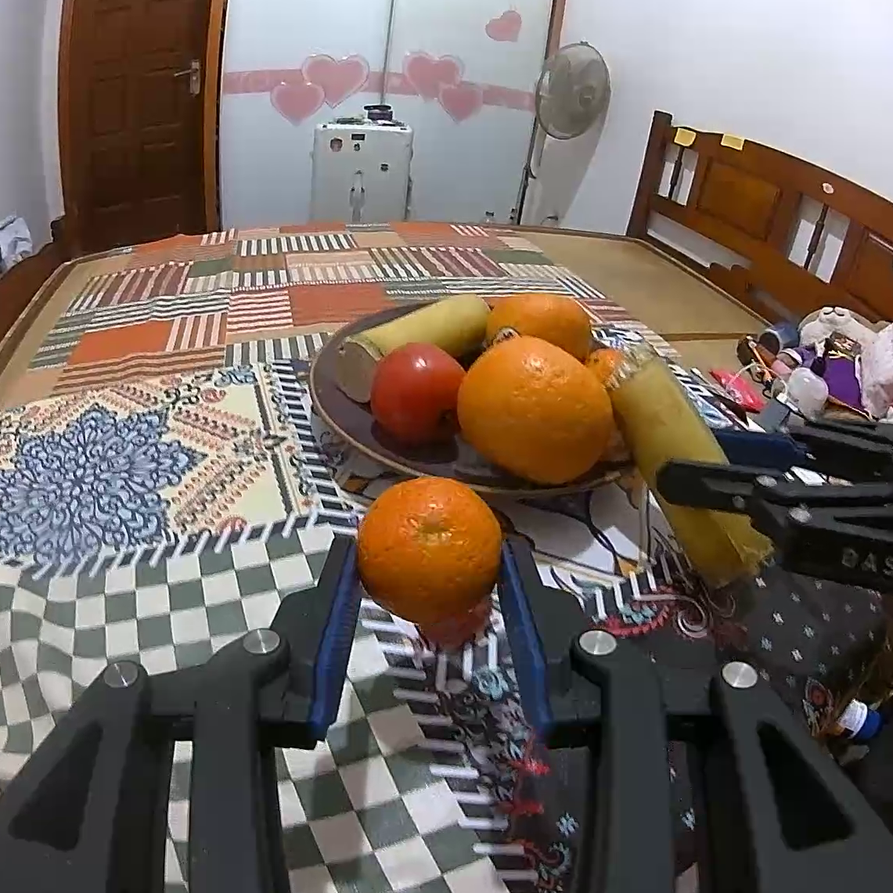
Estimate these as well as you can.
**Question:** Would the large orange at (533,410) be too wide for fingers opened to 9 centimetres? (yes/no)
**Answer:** No.

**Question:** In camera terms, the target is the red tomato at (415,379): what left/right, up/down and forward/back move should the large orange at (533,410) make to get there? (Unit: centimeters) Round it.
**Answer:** left 4, up 2, forward 4

